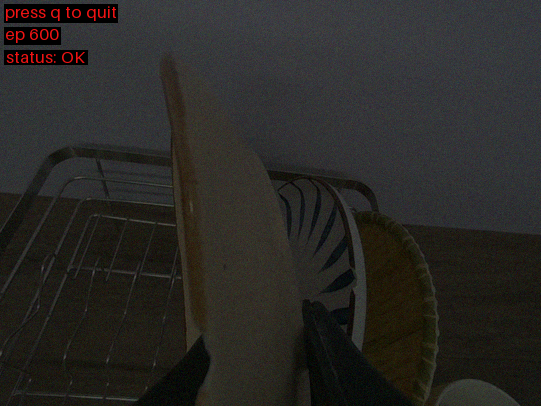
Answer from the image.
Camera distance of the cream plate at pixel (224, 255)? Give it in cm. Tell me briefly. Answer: Somewhere near 7 cm.
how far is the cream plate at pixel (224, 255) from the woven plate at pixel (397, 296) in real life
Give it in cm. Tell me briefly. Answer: Straight line: 18 cm.
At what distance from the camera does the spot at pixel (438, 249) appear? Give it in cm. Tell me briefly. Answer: Close to 43 cm.
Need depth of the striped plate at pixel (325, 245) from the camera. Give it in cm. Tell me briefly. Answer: Estimated at 21 cm.
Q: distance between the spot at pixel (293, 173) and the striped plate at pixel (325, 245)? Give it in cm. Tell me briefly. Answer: Somewhere around 12 cm.
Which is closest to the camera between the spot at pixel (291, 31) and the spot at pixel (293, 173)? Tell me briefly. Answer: The spot at pixel (291, 31), I think.
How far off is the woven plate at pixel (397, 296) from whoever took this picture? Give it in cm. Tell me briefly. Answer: Close to 21 cm.
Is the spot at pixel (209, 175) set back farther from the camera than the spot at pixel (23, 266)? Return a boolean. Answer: False
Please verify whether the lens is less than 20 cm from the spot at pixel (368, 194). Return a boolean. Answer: False
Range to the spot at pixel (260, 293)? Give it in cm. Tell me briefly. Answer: About 8 cm.
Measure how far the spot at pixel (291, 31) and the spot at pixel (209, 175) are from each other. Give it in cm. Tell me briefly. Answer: I'd say 19 cm.
